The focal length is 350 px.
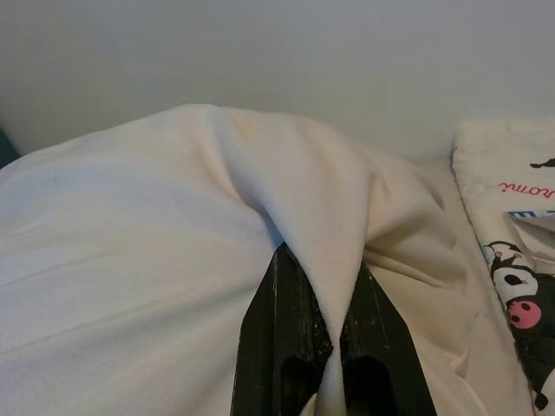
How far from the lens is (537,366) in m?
0.417

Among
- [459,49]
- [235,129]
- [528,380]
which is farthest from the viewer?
[459,49]

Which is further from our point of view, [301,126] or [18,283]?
[301,126]

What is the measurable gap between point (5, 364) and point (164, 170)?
0.075 m

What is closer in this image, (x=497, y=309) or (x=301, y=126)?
(x=301, y=126)

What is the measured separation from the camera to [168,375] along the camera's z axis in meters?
0.082

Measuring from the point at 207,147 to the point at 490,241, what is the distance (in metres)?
0.598

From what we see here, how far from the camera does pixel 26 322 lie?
95 mm

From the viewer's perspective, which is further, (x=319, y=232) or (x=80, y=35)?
(x=80, y=35)

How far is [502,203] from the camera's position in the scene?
656mm

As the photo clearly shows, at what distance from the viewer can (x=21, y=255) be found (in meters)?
0.118

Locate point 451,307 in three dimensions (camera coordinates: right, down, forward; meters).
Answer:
(0.066, 0.041, 0.134)

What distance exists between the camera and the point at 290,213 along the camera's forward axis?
0.091 m

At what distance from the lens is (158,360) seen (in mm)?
85

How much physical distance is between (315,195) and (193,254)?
0.135 ft

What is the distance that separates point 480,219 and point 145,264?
682 millimetres

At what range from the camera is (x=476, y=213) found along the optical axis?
2.184ft

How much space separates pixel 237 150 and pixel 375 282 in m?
0.074

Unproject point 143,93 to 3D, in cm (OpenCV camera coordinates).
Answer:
(-35.4, -28.5, 92.2)

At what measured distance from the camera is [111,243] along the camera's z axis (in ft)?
0.372

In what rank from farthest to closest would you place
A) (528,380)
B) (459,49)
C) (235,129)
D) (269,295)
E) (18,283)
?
(459,49) → (528,380) → (235,129) → (18,283) → (269,295)

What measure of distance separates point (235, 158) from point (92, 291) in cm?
6.2

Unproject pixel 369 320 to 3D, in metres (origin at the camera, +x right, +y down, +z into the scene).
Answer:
(0.018, 0.023, 0.069)
